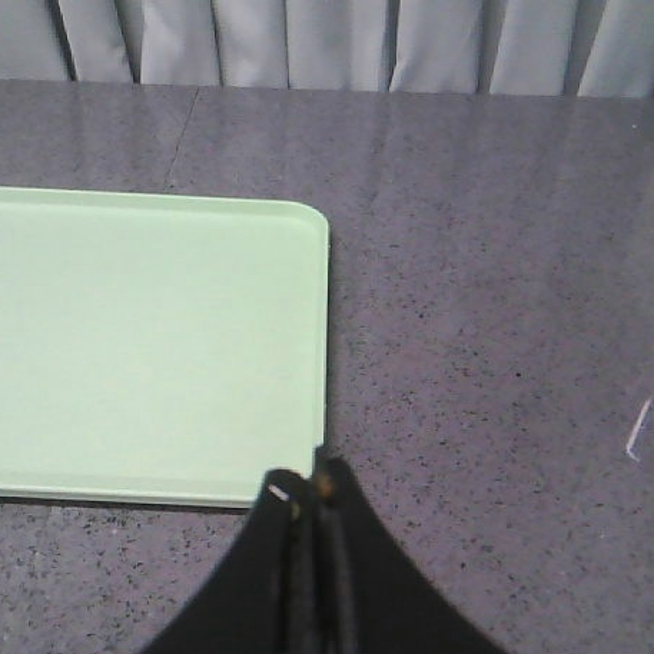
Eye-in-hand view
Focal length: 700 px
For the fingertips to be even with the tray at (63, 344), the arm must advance 27.1 centimetres.
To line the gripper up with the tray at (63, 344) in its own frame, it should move 13.6 centimetres to the left and 7.8 centimetres down.
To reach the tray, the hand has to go left.
